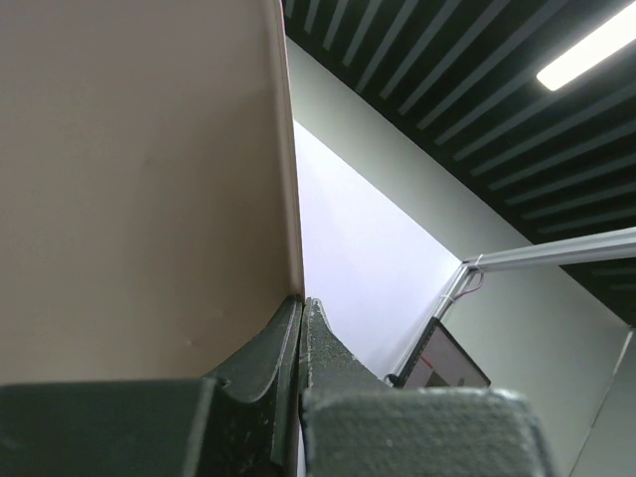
the spot at (582, 286) distance from lens ... 2.7 m
sensor-to-spot at (320, 63) distance ... 2.3 m
range the spot at (320, 63) to the spot at (543, 26) ... 1.2 m
the spot at (544, 79) distance to camera ... 1.6 m
camera range to the spot at (475, 141) ... 2.2 m
